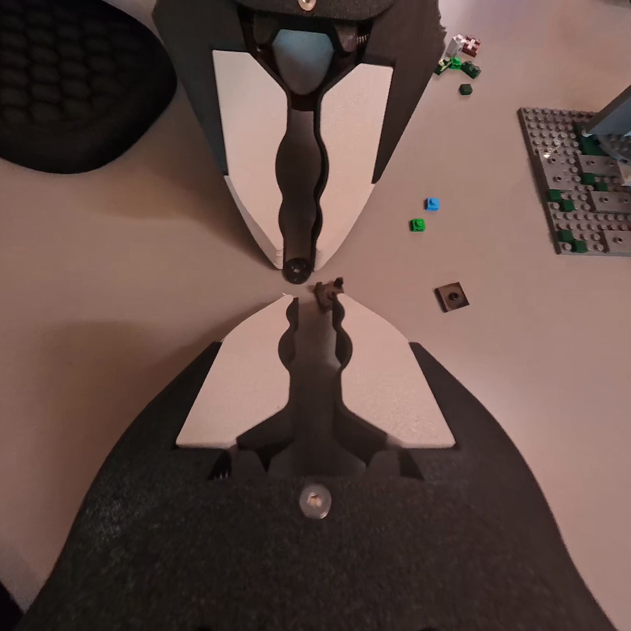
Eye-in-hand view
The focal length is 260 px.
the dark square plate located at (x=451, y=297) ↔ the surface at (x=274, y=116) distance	5.3 in
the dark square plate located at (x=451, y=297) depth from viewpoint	6.4 in
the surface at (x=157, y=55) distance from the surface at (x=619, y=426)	14.6 in
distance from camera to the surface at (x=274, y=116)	4.2 in
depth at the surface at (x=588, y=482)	5.8 in
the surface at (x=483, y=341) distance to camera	6.4 in
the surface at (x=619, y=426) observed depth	6.2 in
